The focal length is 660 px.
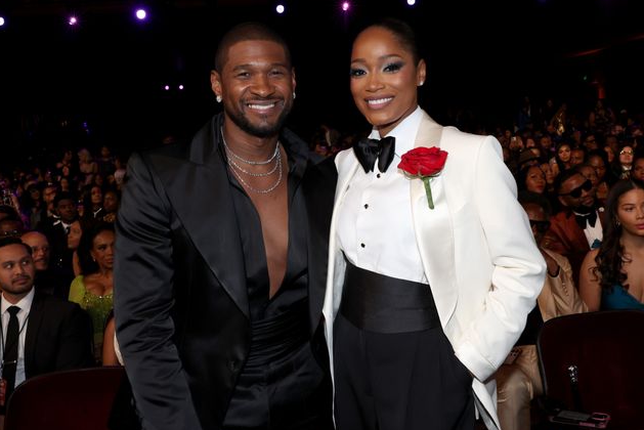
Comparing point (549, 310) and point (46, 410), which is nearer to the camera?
point (46, 410)

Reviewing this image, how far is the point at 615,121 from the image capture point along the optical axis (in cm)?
1472

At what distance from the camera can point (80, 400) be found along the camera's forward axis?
2.73 meters

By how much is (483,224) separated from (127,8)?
1231cm

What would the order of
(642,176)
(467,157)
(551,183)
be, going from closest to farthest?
(467,157) < (642,176) < (551,183)

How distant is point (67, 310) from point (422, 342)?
2.38 meters

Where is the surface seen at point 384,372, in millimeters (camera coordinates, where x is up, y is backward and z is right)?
(-493, -2065, 196)

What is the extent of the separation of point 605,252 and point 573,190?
1.80 meters

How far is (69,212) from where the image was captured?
703cm

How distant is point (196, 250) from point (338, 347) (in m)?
0.61

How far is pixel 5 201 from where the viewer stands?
9.79 m

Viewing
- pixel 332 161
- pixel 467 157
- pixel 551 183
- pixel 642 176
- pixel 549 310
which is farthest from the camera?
pixel 551 183

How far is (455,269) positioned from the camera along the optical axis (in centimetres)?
200

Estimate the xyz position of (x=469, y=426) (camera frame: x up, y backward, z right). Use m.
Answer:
(-0.67, -2.08, 0.47)

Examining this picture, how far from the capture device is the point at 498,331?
195cm

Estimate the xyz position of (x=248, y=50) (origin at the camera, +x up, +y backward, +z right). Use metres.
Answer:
(0.52, -2.09, -0.23)

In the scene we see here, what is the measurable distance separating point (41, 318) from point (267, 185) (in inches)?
81.2

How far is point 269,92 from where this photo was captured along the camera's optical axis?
6.81 ft

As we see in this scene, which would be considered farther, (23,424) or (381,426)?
(23,424)

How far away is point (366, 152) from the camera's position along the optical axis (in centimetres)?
222

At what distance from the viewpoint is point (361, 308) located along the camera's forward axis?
6.96 feet

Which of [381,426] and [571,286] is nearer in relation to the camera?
[381,426]

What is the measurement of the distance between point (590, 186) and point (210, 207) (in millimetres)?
4258
